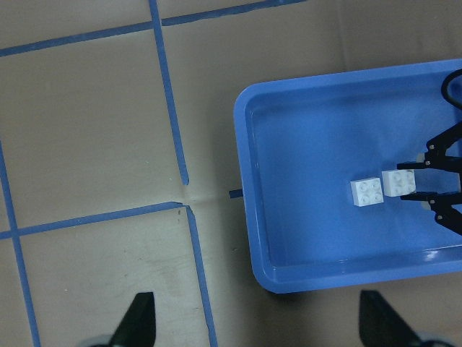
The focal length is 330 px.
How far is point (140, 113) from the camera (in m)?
0.446
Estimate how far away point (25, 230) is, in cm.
45.2
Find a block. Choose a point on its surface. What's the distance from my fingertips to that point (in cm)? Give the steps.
Where the fingertips would meet: at (258, 294), depth ≈ 16.0 cm
Block: at (366, 191), depth ≈ 42.9 cm
Ahead = object depth - fingertip depth = 42.9 - 16.0 = 26.9 cm
Right of the fingertips ≈ 15.8 cm
Down from the fingertips ≈ -3.5 cm
Straight-line distance = √(ahead² + right² + down²) = √(26.9² + 15.8² + (-3.5)²) = 31.4 cm
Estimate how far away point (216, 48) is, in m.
0.443
